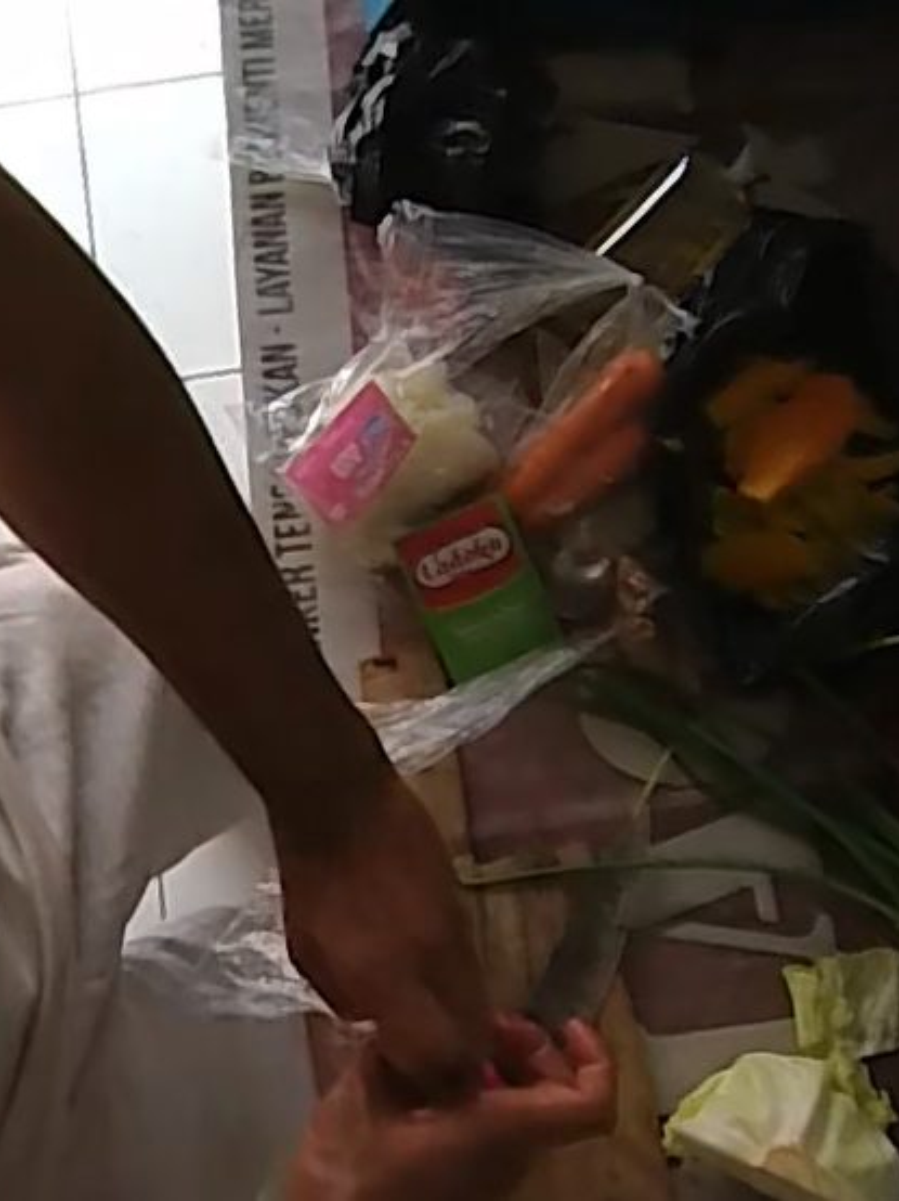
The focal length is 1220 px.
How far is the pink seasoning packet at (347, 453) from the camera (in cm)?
65.4
